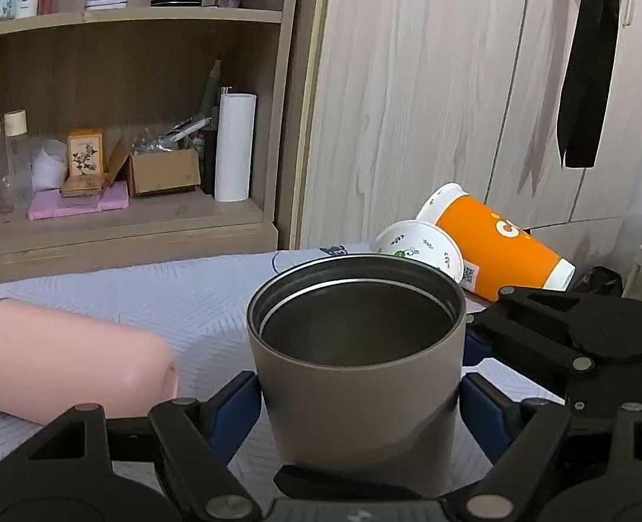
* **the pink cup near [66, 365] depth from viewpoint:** 0.17 m
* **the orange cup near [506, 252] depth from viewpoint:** 0.33 m
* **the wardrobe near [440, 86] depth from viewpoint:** 0.64 m
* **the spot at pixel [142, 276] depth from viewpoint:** 0.34 m
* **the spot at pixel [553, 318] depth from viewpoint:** 0.16 m
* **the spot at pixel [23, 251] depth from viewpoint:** 0.53 m
